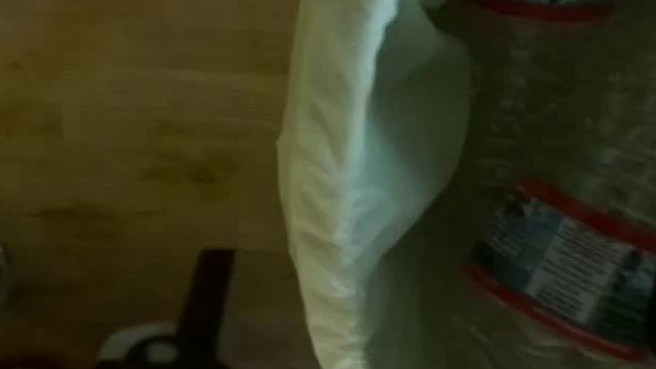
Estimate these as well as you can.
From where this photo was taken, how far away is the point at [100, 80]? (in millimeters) That's 404 mm.
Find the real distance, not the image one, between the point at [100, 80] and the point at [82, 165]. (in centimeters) Straight line: 5.8 cm.
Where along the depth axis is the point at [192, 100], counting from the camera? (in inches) 16.0 in or so.
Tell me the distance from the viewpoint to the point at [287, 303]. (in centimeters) Estimated at 48.5 cm.
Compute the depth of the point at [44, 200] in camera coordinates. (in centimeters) Roughly 45.2 cm.
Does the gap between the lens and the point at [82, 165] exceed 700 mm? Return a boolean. False
